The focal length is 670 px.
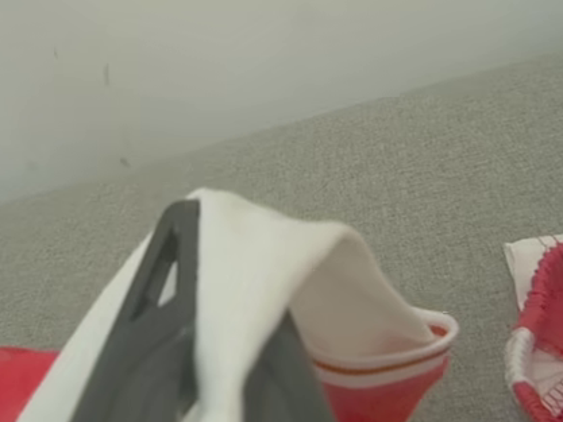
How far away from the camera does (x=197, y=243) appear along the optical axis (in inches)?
3.60

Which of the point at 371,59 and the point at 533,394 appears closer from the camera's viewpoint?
the point at 533,394

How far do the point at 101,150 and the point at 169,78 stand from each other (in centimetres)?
10.3

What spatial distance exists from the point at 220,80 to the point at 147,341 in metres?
0.48

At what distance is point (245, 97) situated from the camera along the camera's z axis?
0.56m

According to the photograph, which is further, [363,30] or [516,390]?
[363,30]

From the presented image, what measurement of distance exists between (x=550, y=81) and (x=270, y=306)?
0.31 metres

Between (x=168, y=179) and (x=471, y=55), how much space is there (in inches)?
10.93

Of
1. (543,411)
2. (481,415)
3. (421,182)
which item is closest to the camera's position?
(543,411)

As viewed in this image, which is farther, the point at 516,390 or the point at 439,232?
the point at 439,232

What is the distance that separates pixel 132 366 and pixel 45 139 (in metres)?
0.56

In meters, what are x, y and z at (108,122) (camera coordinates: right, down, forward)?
(-0.154, -0.079, 0.574)

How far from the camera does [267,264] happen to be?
0.09m

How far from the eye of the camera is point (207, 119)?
1.871ft

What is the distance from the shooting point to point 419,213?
0.29m

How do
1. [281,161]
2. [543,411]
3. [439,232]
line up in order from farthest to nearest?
[281,161] → [439,232] → [543,411]

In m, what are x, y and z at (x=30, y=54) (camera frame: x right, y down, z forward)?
(-0.210, -0.130, 0.529)

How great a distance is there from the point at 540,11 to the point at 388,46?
11.4cm

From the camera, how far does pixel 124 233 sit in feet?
1.16

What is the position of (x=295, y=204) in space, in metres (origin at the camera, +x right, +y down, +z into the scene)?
(0.006, -0.004, 0.328)

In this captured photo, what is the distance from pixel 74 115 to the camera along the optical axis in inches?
22.45

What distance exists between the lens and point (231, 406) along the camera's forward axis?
0.07m

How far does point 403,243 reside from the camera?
28.4 centimetres
